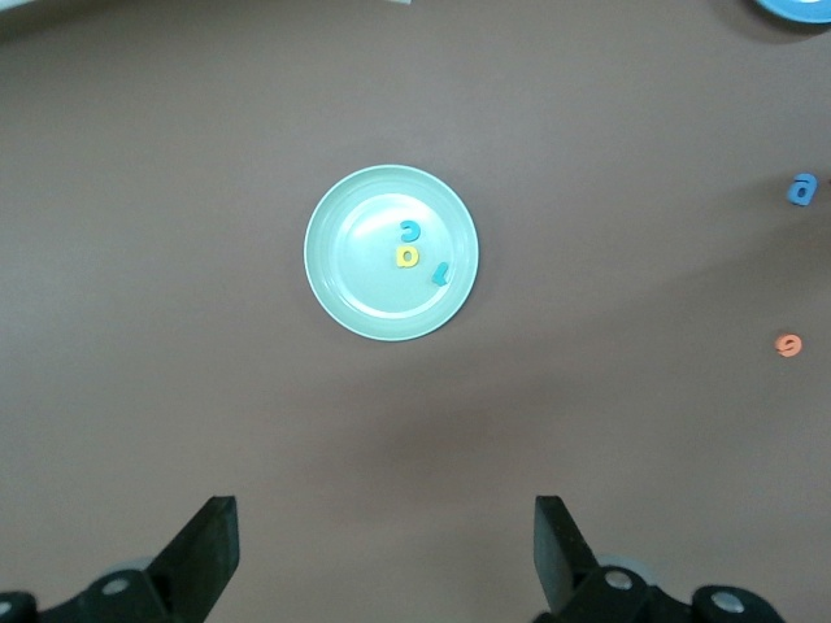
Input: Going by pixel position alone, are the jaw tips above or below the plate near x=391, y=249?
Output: below
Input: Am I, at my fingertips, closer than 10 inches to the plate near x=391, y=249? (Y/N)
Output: N
